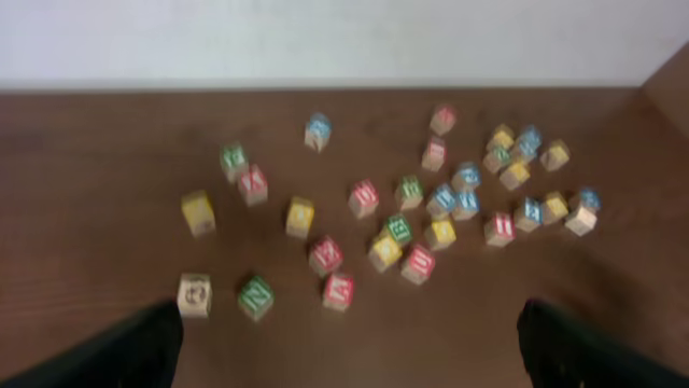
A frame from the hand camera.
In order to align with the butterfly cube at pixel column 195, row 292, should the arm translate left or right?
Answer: Left.
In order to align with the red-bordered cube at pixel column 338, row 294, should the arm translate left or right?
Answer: Left.
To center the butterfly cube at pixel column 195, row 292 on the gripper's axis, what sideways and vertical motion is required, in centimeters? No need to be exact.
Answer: It's 16 centimeters to the left and 19 centimeters down.
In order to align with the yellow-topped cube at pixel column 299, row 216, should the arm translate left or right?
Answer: Left.
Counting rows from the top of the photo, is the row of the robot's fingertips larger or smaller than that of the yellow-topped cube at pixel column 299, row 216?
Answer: The row number is larger for the robot's fingertips.
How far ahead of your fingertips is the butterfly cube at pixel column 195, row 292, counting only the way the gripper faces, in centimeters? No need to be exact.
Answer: 22 centimeters.
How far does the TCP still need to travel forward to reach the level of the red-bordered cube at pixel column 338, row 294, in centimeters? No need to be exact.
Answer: 25 centimeters.
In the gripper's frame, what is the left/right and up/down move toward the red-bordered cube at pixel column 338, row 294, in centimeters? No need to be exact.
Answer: Left by 1 centimeter, down by 22 centimeters.
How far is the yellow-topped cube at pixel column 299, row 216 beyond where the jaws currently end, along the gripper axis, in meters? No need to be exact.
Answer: 0.32 meters.
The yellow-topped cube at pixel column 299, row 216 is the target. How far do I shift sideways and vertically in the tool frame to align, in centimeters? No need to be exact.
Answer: Left by 6 centimeters, down by 15 centimeters.
